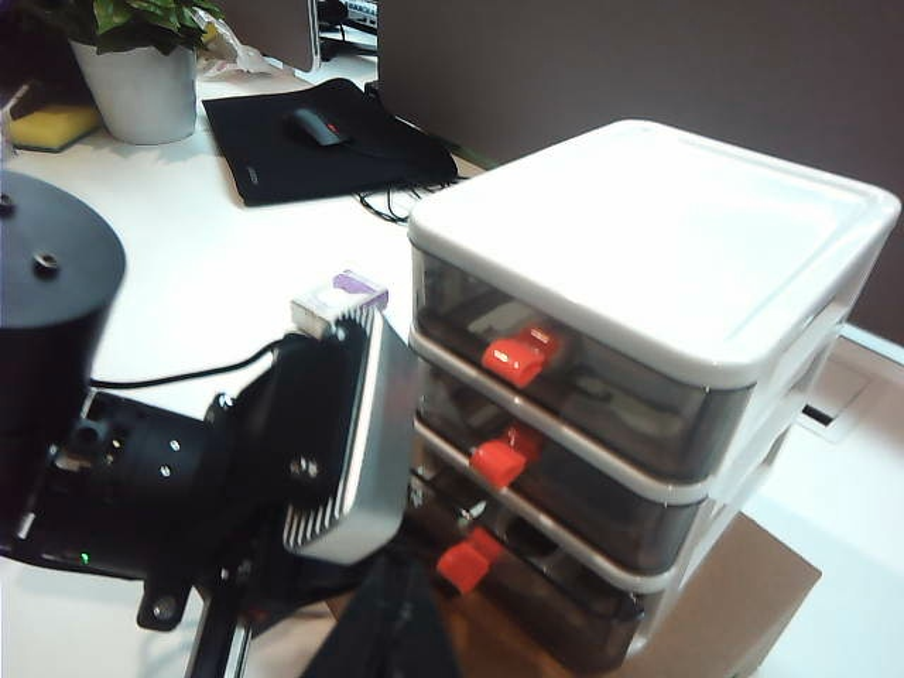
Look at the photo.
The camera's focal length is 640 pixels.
> Relative to the gripper, where exactly is the cardboard box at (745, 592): left/right, above/below, ahead/behind?
13.4 centimetres right / 16.7 centimetres down / 12.7 centimetres forward.
